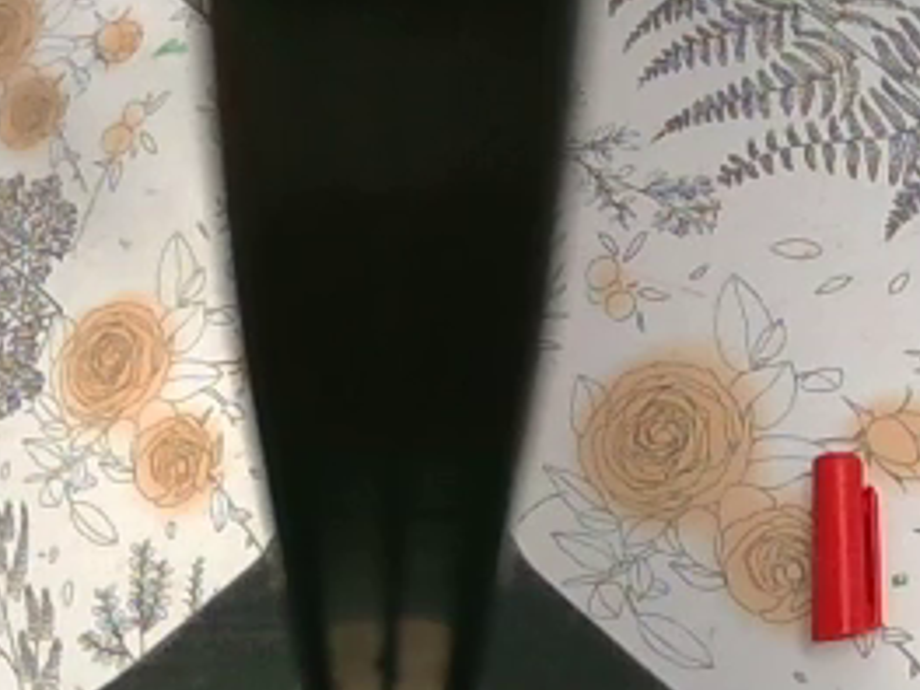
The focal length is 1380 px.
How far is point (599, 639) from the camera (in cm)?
9.4
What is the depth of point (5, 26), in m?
0.489
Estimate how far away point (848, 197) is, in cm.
33.9
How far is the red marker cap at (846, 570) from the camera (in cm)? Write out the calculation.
Physical size ≈ 4.0 cm
Endpoints: (846, 457), (846, 635)
Apparent size = 635 - 457 = 178 px
Depth = focal length * physical size / apparent size = 1380 * 4.0 / 178 = 31.0 cm
